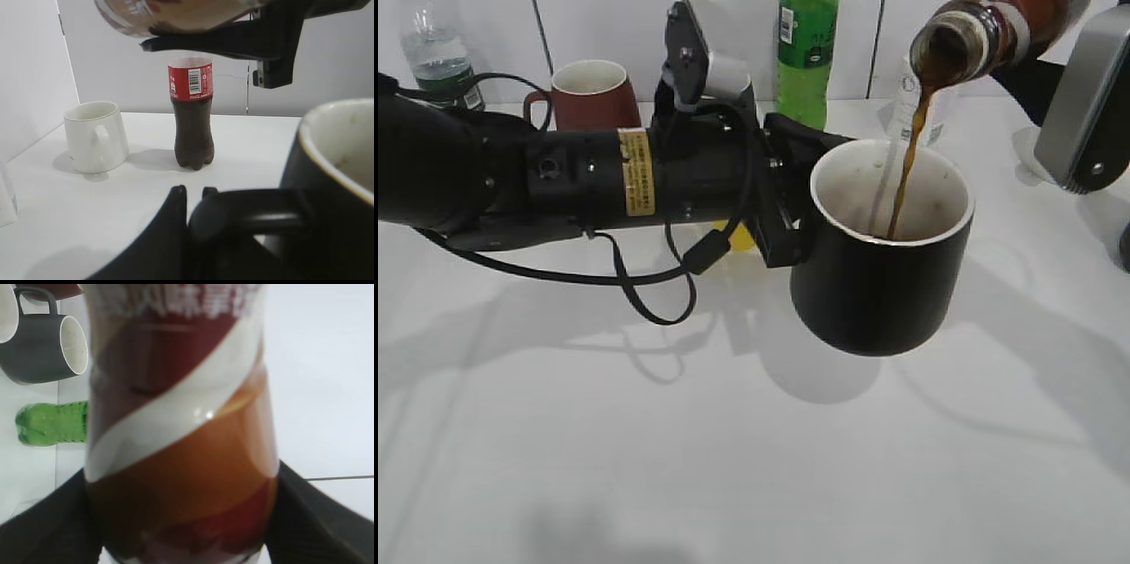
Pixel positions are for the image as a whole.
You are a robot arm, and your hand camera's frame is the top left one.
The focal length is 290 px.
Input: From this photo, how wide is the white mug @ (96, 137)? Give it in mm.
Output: The width of the white mug @ (96, 137) is 84 millimetres.
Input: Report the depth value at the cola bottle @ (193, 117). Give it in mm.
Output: In this image, the depth of the cola bottle @ (193, 117) is roughly 402 millimetres.
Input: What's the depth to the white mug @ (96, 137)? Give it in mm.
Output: The depth of the white mug @ (96, 137) is 410 millimetres.
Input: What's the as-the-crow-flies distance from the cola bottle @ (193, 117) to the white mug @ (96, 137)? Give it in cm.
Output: As the crow flies, the cola bottle @ (193, 117) to the white mug @ (96, 137) is 14.0 centimetres.
